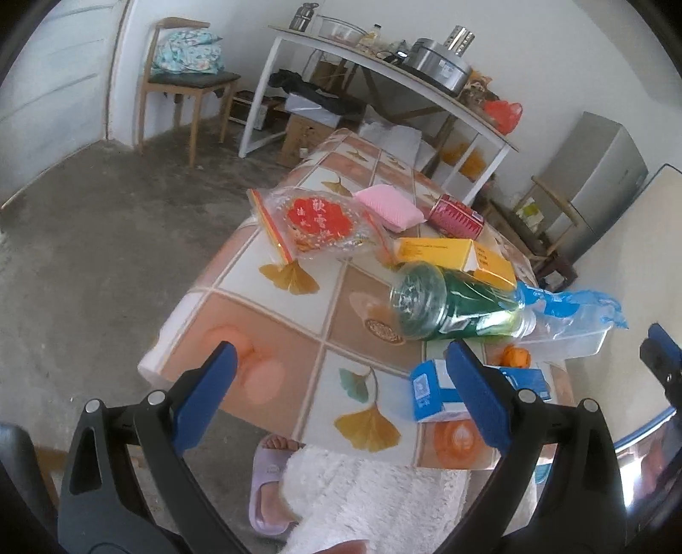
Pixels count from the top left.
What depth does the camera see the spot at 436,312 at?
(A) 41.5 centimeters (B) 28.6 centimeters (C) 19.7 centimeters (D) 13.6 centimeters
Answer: (C) 19.7 centimeters
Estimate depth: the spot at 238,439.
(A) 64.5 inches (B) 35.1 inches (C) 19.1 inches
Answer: (C) 19.1 inches
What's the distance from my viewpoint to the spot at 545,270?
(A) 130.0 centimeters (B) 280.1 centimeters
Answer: (A) 130.0 centimeters
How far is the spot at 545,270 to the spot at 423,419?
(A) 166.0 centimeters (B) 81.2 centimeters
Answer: (A) 166.0 centimeters
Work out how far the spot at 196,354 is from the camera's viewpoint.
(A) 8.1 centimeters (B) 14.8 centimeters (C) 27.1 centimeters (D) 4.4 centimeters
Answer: (B) 14.8 centimeters
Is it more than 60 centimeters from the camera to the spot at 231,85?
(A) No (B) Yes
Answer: (B) Yes
